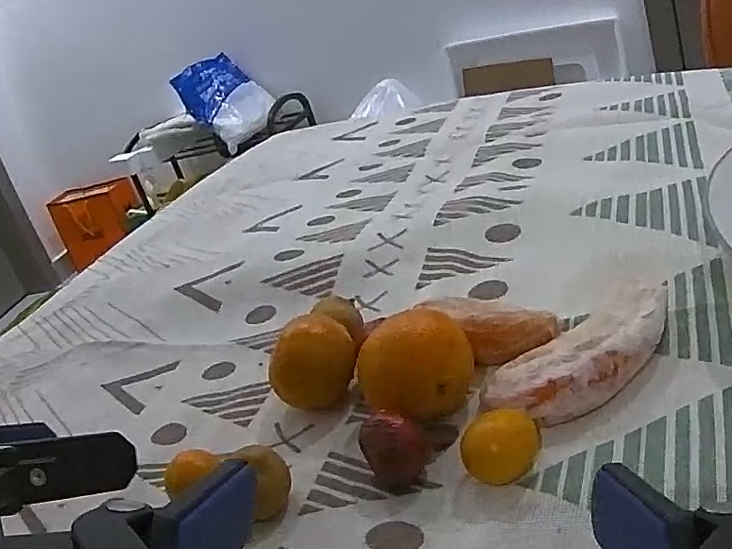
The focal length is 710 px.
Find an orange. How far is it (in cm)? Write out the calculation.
Position in the image: (415, 367)
Edges: (360, 347), (472, 377)
Span in the image = √((472 − 360)² + (377 − 347)²) = 116 px
Physical span ≈ 4.2 cm
Depth = focal length × physical span / span in the image = 710 × 4.2 / 116 = 25.7 cm
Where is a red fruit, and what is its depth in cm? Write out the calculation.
Position in the image: (394, 444)
Edges: (377, 413), (415, 481)
Span in the image = √((415 − 377)² + (481 − 413)²) = 78 px
Physical span ≈ 2.6 cm
Depth = focal length × physical span / span in the image = 710 × 2.6 / 78 = 23.7 cm
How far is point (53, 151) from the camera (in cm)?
253.6
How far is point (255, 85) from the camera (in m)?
2.043
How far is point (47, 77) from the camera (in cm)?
233.6
